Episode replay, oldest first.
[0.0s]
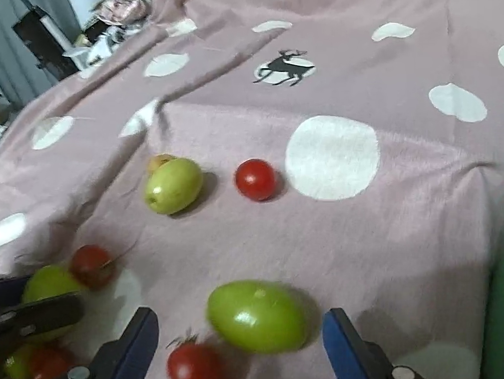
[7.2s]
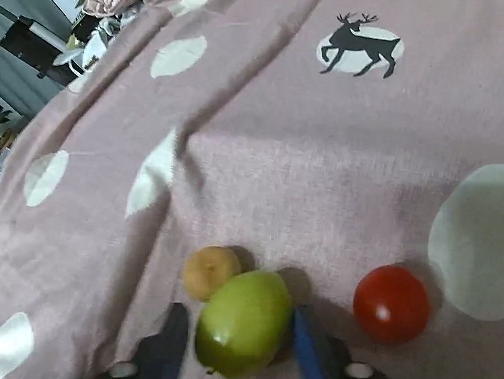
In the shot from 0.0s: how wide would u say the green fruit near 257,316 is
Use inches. 1.4 inches
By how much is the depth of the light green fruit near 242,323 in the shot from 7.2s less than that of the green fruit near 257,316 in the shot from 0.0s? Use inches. 1.1 inches
